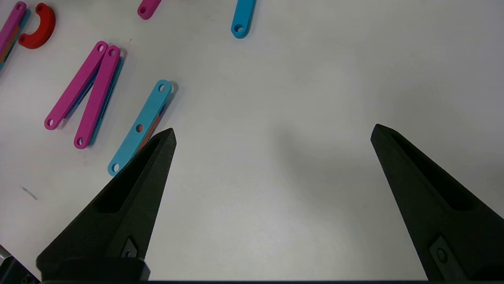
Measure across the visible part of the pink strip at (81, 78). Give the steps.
Physical size ≈ 12.9 cm
Endpoints: (48, 129), (106, 43)
Size in pixels = √((106 − 48)² + (129 − 43)²) = 104 px
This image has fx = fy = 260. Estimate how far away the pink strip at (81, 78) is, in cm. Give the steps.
Depth = focal length × physical size ÷ size in pixels = 260 × 12.9 ÷ 104 = 32.2 cm
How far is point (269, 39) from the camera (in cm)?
26.6
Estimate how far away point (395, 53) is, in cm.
23.1
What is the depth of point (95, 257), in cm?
6.3
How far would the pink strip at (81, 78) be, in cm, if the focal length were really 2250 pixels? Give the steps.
Depth = focal length × physical size ÷ size in pixels = 2250 × 12.9 ÷ 104 = 279.1 cm
